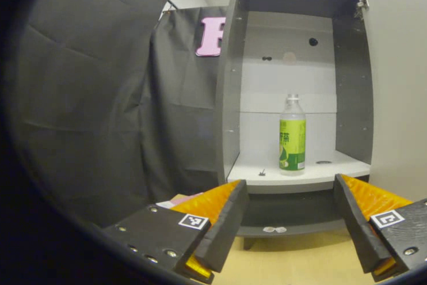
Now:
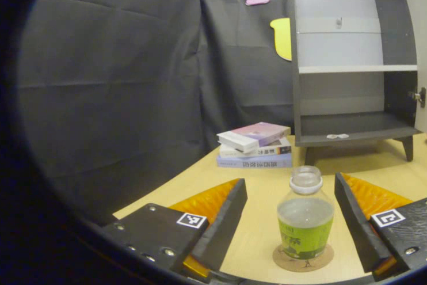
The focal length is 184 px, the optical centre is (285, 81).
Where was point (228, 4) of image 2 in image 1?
[177, 51]
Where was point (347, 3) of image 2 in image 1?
[302, 74]
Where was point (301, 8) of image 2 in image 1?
[247, 80]
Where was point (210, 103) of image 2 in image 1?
[152, 161]
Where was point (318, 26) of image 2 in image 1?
[263, 105]
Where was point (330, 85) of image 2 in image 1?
hidden
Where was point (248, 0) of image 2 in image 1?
[199, 50]
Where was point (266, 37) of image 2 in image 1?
[212, 97]
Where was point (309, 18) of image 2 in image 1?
[255, 93]
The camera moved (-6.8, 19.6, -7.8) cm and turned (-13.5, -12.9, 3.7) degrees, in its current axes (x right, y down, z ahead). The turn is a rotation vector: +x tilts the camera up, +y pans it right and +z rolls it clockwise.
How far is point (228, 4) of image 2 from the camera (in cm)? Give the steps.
Match in image 1: (177, 51)
Lens distortion: too large to triangulate
Estimated depth ≈ 119.6 cm
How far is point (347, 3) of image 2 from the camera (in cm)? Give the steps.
Match in image 1: (302, 74)
Lens distortion: too large to triangulate
Estimated depth ≈ 71.8 cm
